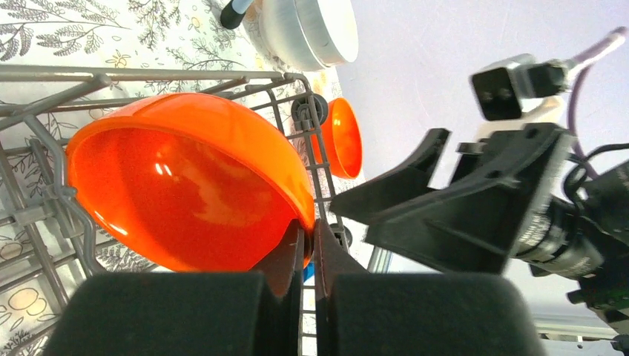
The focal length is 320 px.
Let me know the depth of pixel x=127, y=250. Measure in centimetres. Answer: 20
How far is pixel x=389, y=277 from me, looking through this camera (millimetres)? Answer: 33
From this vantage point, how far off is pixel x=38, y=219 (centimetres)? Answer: 16
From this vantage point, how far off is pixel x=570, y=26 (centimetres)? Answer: 51
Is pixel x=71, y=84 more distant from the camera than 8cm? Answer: Yes.
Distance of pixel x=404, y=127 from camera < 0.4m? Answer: No.
